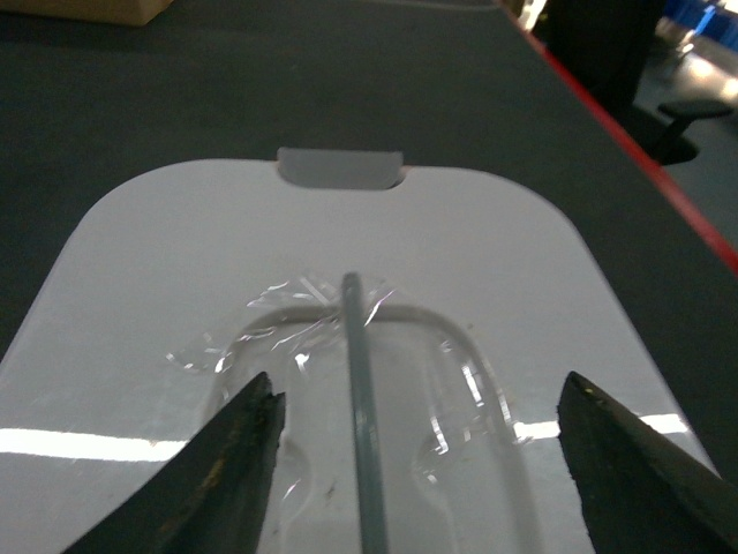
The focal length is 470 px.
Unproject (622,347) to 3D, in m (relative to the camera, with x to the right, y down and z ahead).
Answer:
(0.107, 0.027, 0.200)

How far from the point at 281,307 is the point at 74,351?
6.9 cm

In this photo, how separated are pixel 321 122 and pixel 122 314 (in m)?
0.555

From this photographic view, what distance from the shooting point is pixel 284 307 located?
17.4 centimetres

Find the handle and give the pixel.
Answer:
(360, 394)

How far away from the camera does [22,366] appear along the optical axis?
14.7cm

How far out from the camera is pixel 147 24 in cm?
82.0

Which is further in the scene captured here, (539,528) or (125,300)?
(125,300)

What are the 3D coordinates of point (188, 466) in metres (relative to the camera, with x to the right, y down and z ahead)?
(-0.029, 0.028, 0.072)

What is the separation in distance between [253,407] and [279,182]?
16.0 cm

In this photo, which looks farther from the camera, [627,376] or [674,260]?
[674,260]

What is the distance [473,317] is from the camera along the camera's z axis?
18.1 centimetres

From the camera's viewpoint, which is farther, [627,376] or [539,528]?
[627,376]

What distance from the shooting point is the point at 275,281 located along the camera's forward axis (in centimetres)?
18.2

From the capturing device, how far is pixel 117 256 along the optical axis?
18.5 centimetres

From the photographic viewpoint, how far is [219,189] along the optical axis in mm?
220

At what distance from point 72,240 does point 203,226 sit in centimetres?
5.2

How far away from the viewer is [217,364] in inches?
7.49
